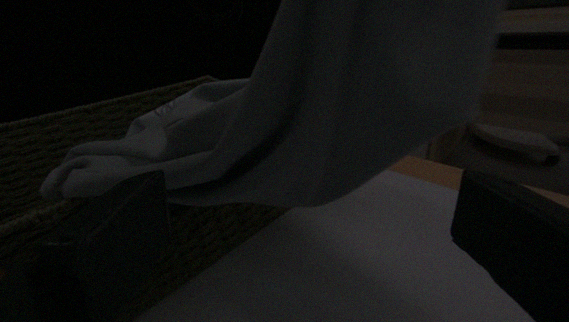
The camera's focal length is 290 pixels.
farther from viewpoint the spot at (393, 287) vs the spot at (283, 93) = The spot at (393, 287)
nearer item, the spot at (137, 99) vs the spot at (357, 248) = The spot at (357, 248)
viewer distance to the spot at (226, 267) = 27.4 cm
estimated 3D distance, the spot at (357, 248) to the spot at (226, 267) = 12.7 cm
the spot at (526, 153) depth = 151.0 cm
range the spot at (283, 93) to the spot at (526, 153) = 187.8 cm
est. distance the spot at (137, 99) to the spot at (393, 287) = 40.4 cm
